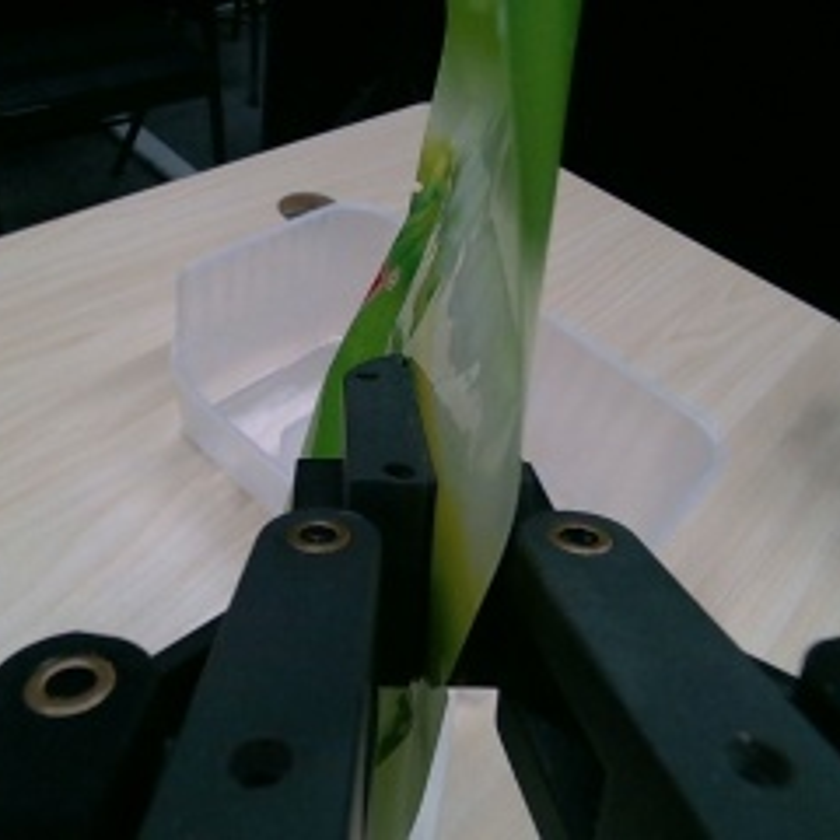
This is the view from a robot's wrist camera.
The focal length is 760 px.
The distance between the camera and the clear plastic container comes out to 421 mm.
